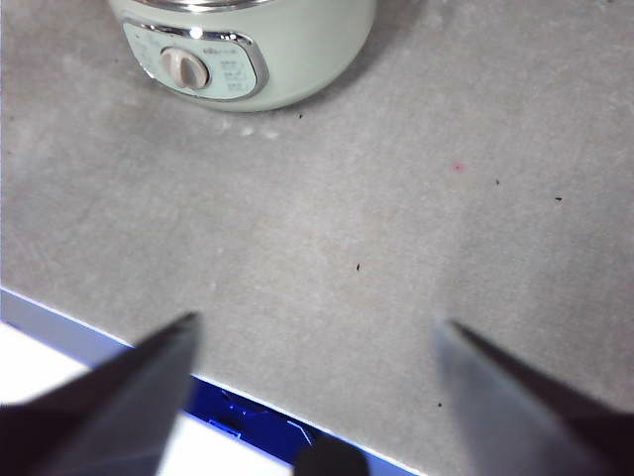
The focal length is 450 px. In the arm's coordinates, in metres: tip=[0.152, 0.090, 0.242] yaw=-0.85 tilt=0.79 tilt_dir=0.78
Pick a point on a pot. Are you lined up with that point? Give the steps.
Pot: at (288, 59)
Spot straight below the gripper: (337, 391)
Error right in the image ~ -0.040 m
Error up in the image ~ 0.252 m
Image right, in the arm's axes = (cos(yaw), sin(yaw)) = (cos(-0.85), sin(-0.85)) = (0.660, -0.751)
Image up, in the arm's axes = (-sin(yaw), cos(yaw)) = (0.751, 0.660)
Move = error right * image right + error up * image up = -0.040 * (0.660, -0.751) + 0.252 * (0.751, 0.660) = (0.163, 0.196) m
Goal = tip + move = (0.152, 0.090) + (0.163, 0.196) = (0.315, 0.286) m
Distance to move = sqrt(0.163**2 + 0.196**2) = 0.255 m
Lined up (within 0.02 m)? 0.255 >= 0.02, so no
